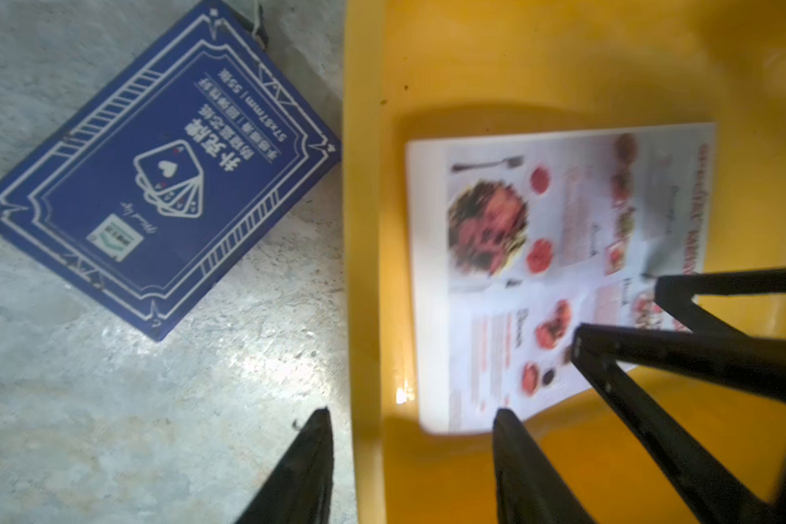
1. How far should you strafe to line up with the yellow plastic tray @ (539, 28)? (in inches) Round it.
Right by 2 inches.
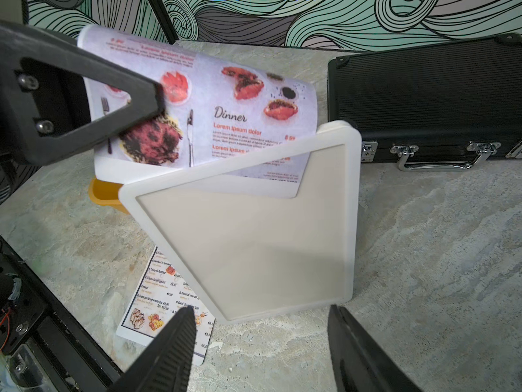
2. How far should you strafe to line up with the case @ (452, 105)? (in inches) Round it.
Right by 11 inches.
